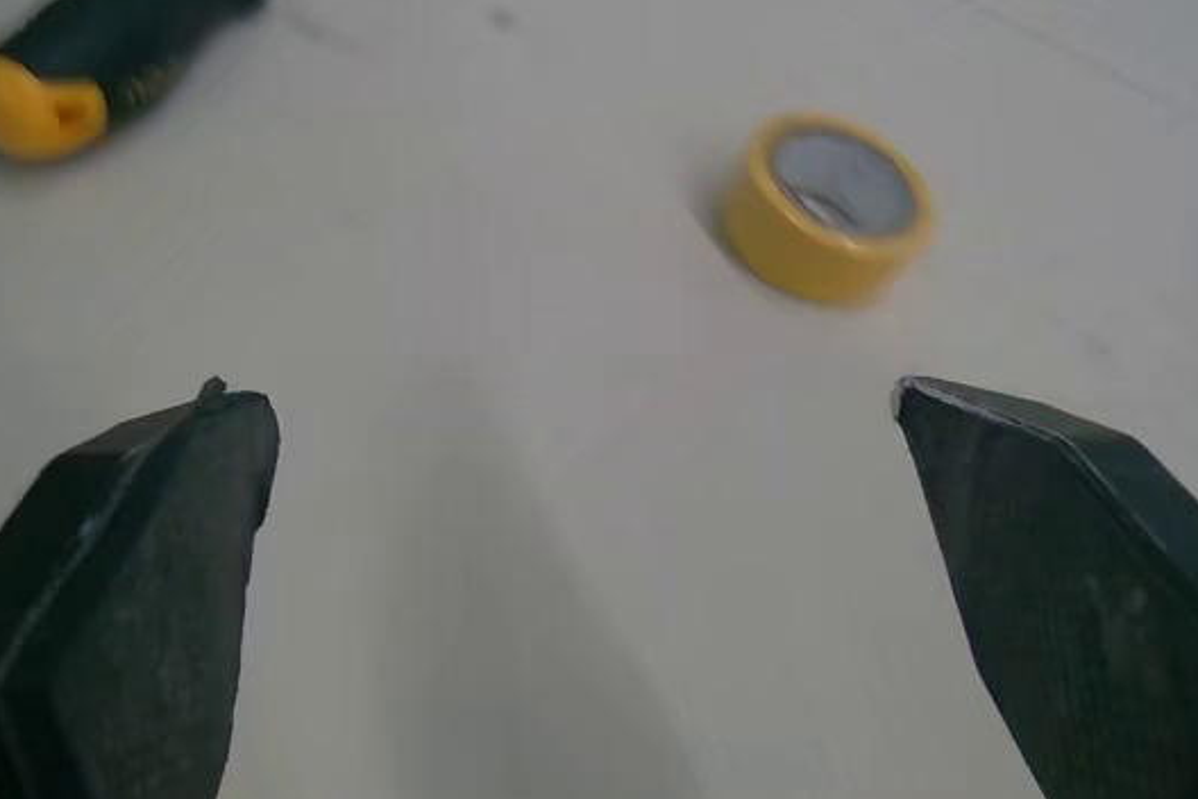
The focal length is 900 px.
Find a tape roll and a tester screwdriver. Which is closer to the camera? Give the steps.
Tape roll: at (827, 205), depth ≈ 20.3 cm
Tester screwdriver: at (100, 55), depth ≈ 17.4 cm
Compare the depths: 17.4 < 20.3
Closer: tester screwdriver
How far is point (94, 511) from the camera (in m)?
0.07
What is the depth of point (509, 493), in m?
0.15
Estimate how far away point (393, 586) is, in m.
0.13
